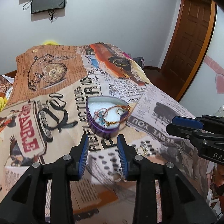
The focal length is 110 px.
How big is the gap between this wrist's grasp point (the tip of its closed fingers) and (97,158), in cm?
6.6

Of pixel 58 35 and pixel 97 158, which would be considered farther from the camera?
pixel 58 35

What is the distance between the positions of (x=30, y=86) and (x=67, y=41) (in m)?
1.03

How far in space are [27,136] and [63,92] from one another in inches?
7.24

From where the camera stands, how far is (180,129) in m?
0.13

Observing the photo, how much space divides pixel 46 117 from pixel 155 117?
284 mm

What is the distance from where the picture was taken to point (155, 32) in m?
1.33

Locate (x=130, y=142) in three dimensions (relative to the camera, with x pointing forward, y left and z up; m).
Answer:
(0.215, -0.039, -0.063)

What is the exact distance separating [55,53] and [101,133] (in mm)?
540

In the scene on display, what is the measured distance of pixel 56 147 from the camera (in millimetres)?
180

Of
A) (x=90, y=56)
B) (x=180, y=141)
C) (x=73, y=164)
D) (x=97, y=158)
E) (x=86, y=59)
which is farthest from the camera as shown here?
(x=90, y=56)

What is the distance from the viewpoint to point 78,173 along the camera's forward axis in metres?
0.06

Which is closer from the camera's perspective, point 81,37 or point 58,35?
point 58,35

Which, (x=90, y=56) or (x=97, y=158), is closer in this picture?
(x=97, y=158)

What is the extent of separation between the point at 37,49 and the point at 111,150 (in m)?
0.65

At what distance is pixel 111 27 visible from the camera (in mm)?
1091

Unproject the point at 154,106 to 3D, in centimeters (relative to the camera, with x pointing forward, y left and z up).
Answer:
(30.4, -13.1, 1.6)

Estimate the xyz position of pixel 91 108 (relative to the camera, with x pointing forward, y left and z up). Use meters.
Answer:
(0.231, 0.045, 0.009)

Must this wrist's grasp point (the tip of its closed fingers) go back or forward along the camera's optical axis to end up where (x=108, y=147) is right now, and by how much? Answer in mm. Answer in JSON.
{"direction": "forward", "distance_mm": 66}

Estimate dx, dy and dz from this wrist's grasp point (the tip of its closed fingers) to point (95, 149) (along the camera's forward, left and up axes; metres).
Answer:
(0.055, 0.019, -0.035)

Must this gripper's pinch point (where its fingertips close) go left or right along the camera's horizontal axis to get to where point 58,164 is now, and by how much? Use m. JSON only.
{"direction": "left", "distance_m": 0.029}

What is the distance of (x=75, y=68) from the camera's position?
447 mm

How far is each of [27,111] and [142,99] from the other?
1.109 feet

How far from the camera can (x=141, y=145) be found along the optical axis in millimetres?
211

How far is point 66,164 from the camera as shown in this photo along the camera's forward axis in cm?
6.7

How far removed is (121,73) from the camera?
0.60 meters

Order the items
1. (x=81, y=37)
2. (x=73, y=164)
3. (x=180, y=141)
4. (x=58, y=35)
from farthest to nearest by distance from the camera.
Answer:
(x=81, y=37)
(x=58, y=35)
(x=180, y=141)
(x=73, y=164)
